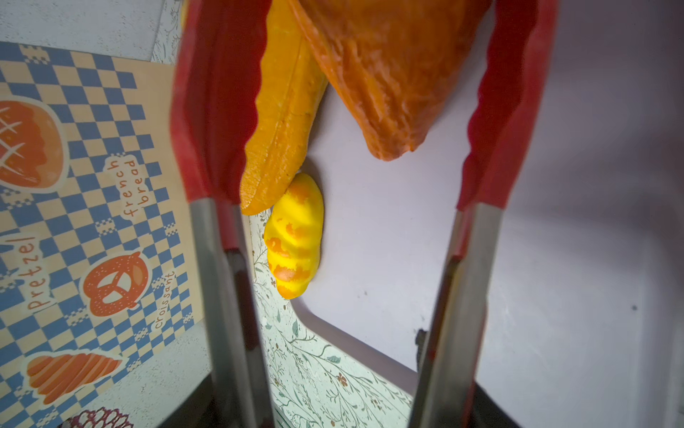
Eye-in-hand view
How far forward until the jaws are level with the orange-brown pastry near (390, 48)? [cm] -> Approximately 4.3 centimetres
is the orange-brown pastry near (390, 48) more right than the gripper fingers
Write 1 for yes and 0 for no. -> 1
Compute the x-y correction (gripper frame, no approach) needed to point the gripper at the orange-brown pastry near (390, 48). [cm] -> Right 2.0 centimetres, up 9.7 centimetres
